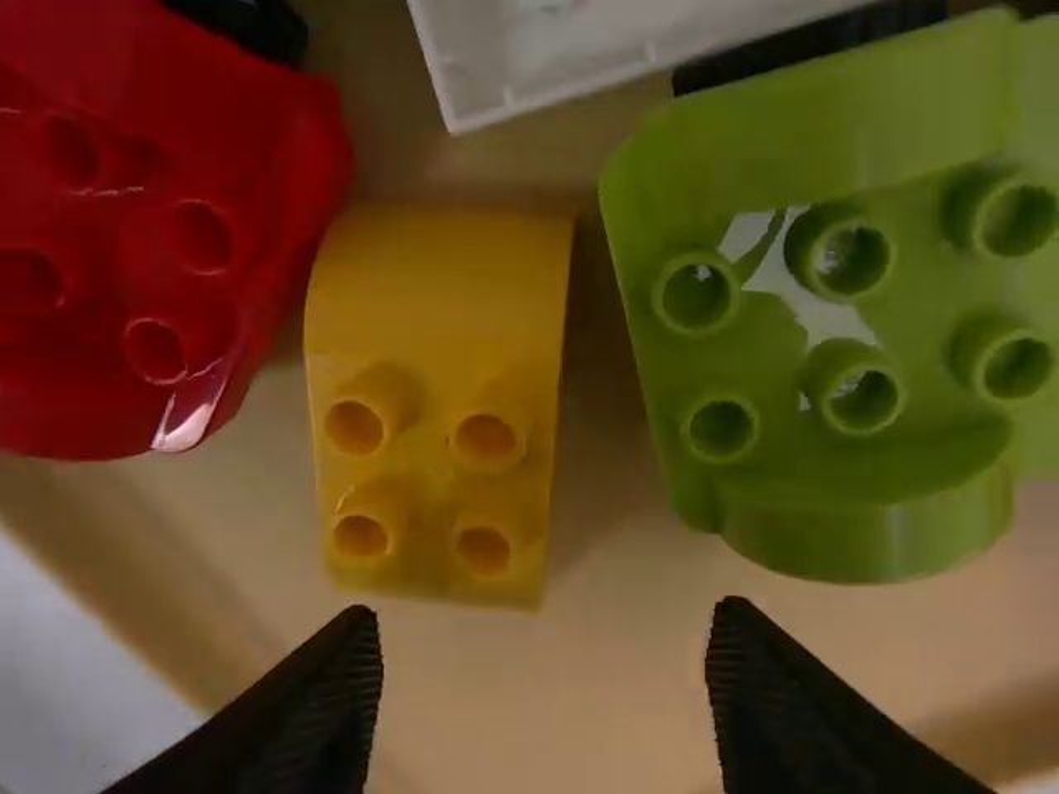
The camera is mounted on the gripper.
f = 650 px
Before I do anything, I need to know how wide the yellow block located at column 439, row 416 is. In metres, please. About 0.032 m
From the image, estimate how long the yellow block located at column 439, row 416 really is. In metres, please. About 0.055 m
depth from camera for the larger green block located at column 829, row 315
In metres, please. About 0.074 m
